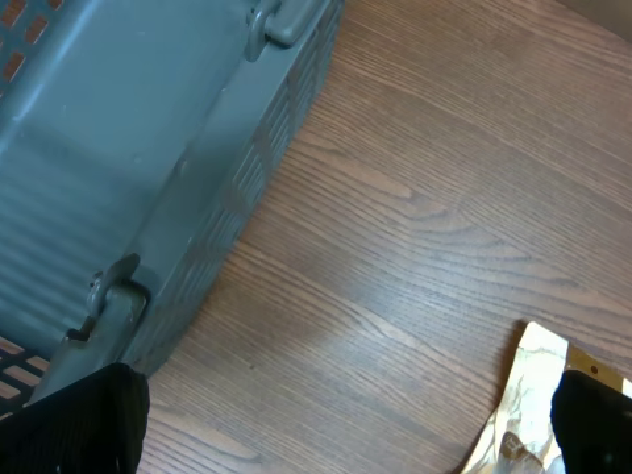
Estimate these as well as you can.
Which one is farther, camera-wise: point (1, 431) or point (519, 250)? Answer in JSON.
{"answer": "point (519, 250)"}
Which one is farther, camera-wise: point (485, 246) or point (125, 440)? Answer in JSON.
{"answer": "point (485, 246)"}
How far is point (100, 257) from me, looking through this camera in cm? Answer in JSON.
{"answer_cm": 39.2}
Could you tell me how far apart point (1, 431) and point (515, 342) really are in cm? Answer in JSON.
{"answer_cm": 41.6}
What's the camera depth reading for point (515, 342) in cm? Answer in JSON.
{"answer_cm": 39.9}
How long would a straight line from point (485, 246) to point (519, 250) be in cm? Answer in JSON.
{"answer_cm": 3.5}
